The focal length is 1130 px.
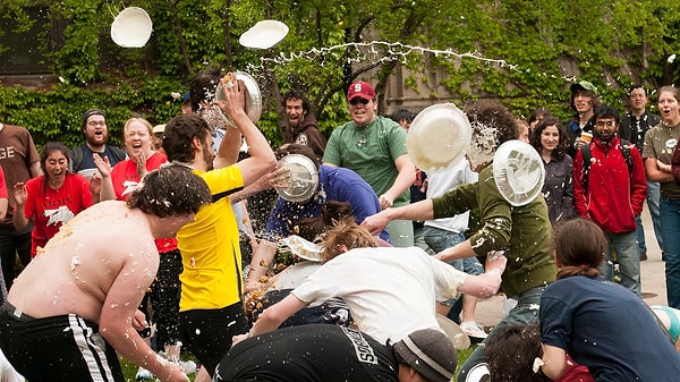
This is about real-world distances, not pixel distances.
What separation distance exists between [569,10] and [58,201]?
639cm

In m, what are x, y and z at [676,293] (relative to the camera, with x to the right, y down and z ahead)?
(2.56, 0.78, 8.57)

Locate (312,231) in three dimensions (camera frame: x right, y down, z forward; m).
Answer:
(-0.16, 0.23, 6.40)

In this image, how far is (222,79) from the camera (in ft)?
18.8

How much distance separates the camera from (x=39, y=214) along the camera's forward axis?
28.0ft

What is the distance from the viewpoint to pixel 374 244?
17.8 ft

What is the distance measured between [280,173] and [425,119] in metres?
0.87

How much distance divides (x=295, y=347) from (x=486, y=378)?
142 cm

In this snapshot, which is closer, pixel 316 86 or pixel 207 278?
pixel 207 278

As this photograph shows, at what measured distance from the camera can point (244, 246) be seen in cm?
792

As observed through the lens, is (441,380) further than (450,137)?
No

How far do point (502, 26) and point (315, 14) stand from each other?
3414mm

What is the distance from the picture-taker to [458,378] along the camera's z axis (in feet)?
17.4

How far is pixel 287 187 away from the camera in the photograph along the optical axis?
6473 millimetres

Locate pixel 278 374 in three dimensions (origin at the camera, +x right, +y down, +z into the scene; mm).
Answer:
(-218, 648, 3973)

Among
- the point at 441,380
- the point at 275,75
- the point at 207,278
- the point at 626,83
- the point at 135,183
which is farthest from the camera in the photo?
the point at 626,83

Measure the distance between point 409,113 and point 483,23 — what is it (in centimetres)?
183

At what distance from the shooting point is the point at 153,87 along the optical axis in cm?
1520

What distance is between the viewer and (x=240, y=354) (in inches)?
162

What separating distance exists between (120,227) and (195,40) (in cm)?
989

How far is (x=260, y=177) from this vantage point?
5652 millimetres

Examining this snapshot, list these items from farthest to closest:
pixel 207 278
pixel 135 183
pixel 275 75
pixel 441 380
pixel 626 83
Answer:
pixel 626 83, pixel 275 75, pixel 135 183, pixel 207 278, pixel 441 380
